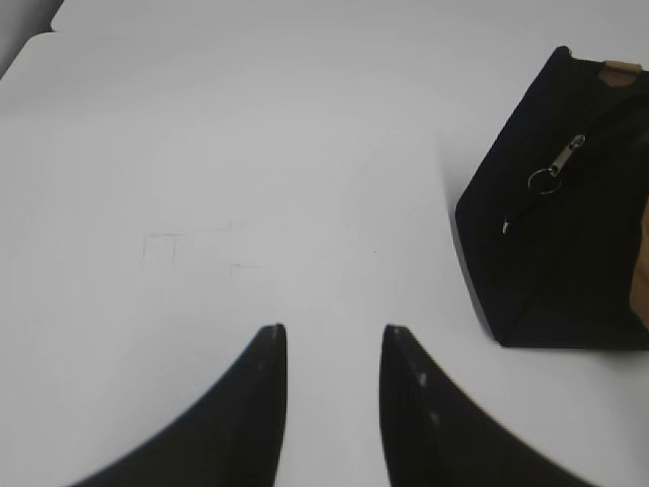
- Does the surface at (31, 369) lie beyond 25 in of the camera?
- no
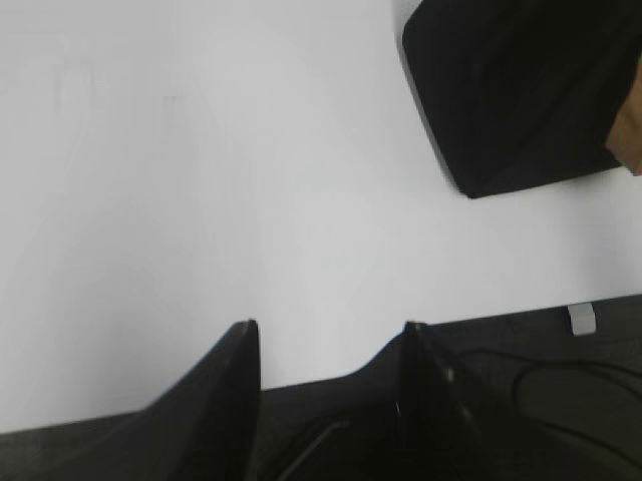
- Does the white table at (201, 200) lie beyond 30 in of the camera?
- no
